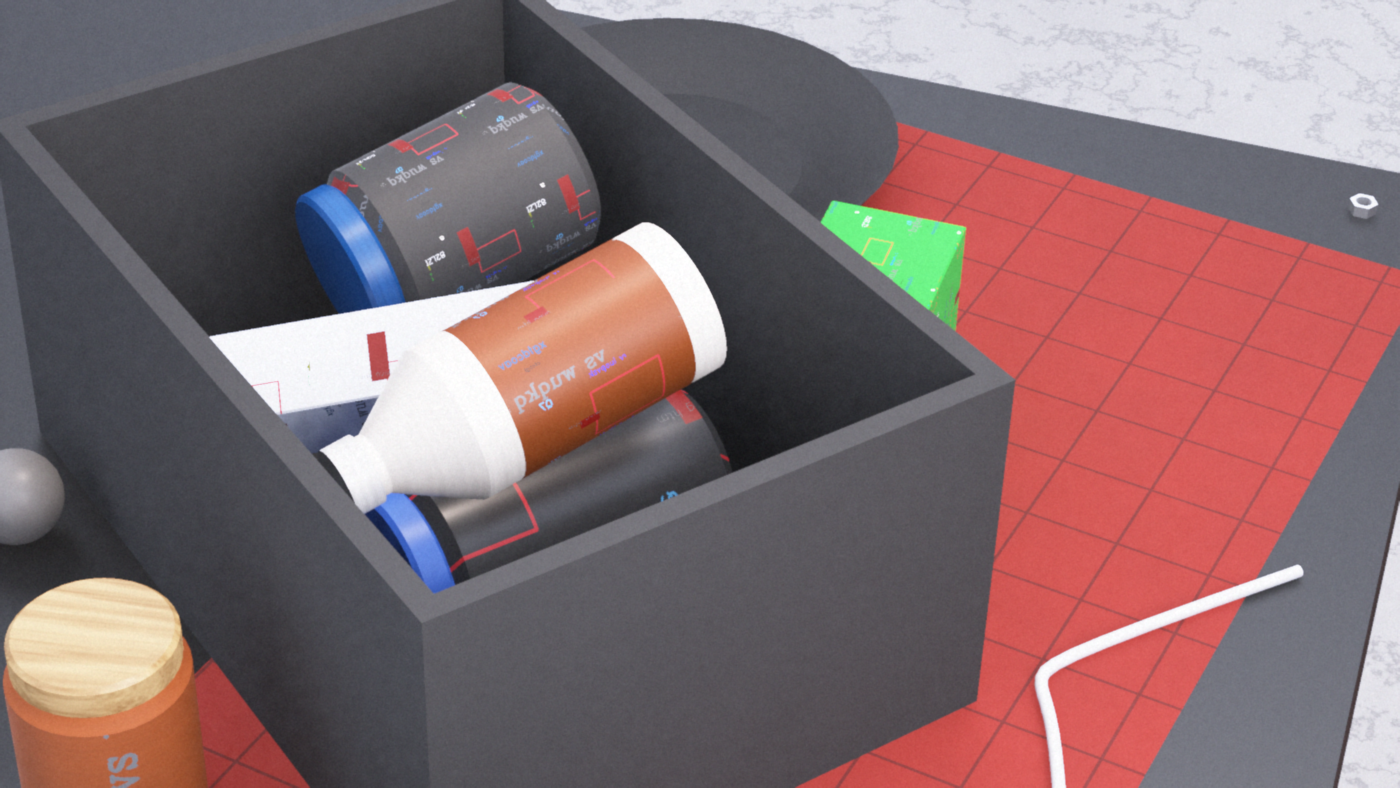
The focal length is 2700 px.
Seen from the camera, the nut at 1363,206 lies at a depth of 143.9 centimetres.
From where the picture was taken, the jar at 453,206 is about 116.0 centimetres away.
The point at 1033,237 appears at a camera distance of 142.0 centimetres.
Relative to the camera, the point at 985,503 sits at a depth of 106.7 centimetres.
